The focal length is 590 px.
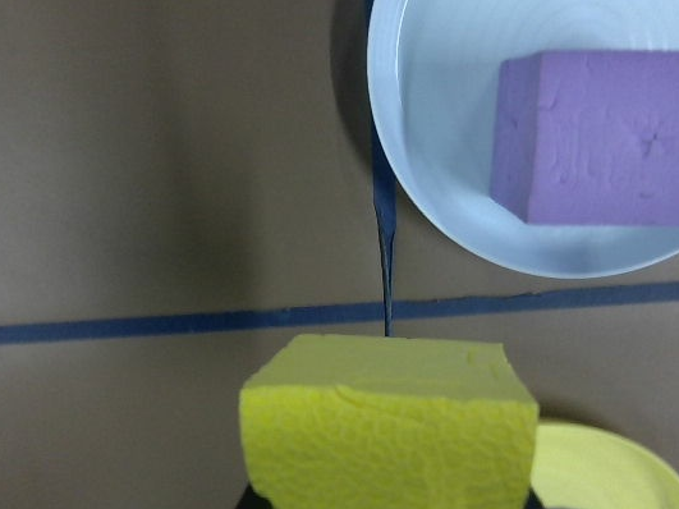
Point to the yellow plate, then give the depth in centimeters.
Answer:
(623, 489), 30.3 centimeters

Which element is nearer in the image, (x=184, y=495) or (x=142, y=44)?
(x=142, y=44)

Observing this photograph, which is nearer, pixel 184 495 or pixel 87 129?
pixel 87 129

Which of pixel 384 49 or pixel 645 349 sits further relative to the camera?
pixel 645 349

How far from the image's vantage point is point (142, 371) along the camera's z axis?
294mm

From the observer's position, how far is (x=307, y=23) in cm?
25.4

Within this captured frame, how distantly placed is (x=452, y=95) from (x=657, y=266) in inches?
5.12

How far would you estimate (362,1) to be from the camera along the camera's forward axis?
0.829ft

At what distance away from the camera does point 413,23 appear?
0.251 metres

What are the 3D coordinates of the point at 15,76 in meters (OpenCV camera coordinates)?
(-0.141, -0.078, 0.259)

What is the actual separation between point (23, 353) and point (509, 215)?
0.802ft

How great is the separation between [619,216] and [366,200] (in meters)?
0.107

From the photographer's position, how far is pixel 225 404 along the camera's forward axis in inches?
11.76

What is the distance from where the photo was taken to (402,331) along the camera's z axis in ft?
0.948

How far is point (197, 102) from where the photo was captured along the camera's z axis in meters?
0.262

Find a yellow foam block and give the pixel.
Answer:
(386, 457)

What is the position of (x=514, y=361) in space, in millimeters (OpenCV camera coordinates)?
(87, 53, 292)

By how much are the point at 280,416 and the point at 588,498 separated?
245mm

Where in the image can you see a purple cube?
(604, 137)

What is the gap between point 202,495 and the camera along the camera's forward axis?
311 mm
